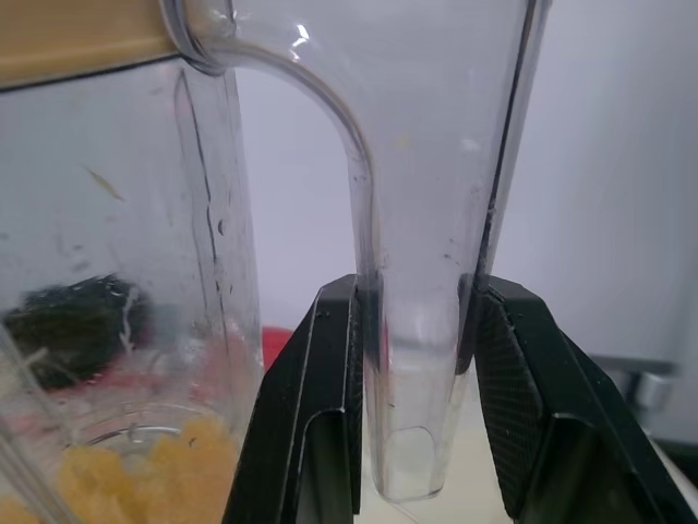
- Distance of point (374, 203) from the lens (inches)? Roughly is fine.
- 3 in
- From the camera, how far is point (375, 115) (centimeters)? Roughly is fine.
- 7 cm
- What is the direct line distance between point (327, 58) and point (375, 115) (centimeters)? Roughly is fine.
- 1 cm
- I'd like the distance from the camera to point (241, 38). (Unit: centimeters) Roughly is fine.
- 7 cm
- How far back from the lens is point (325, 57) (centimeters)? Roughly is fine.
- 7 cm
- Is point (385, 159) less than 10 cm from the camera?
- Yes
